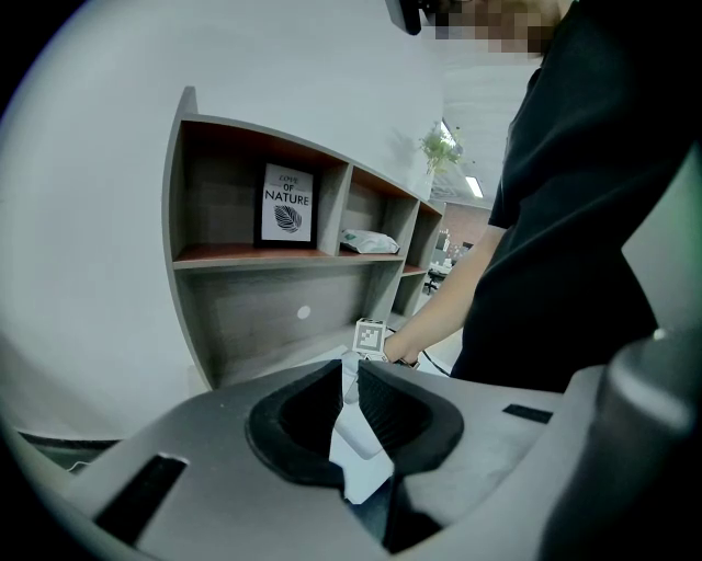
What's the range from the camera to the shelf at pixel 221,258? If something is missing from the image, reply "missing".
0.230 m.
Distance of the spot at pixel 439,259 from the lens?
2.560 m.
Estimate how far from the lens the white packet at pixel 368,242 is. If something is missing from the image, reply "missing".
0.462 m.
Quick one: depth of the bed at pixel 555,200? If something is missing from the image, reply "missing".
missing
